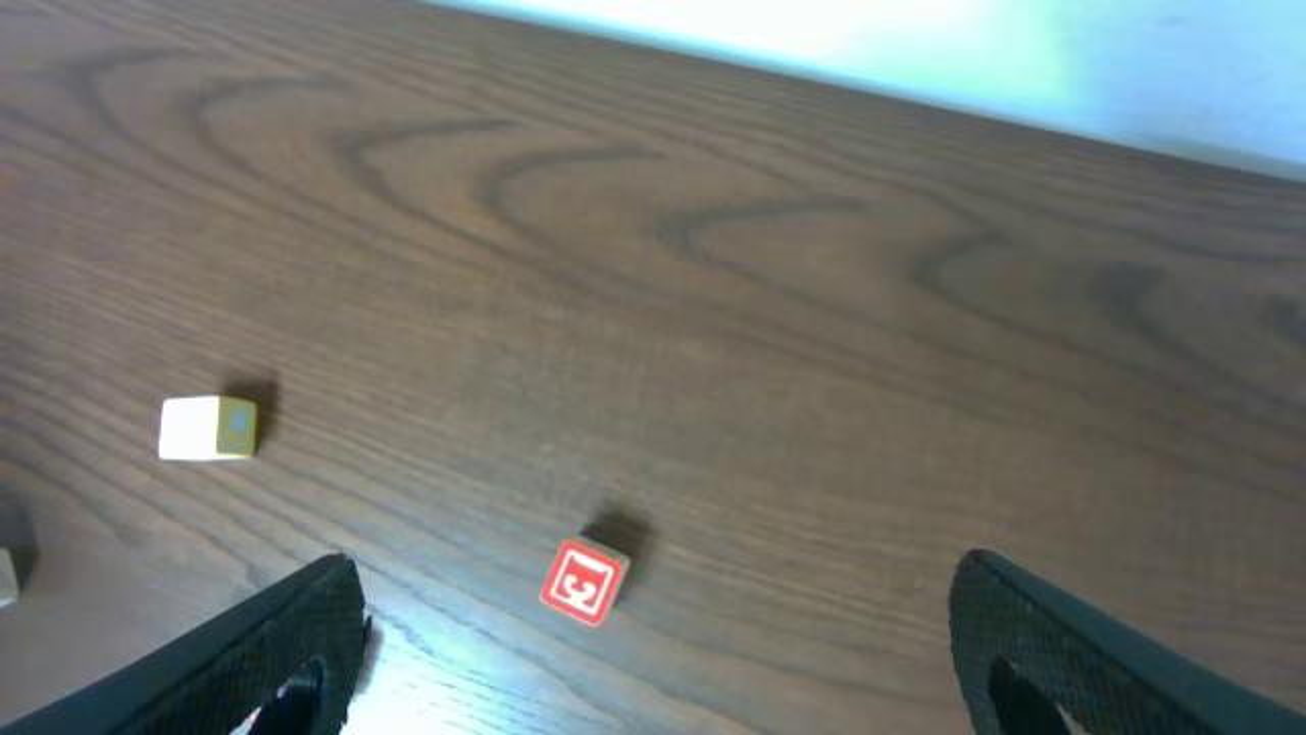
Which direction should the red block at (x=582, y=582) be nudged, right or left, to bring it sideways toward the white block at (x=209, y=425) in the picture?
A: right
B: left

B

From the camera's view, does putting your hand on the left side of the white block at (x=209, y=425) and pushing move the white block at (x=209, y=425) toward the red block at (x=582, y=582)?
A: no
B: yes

B

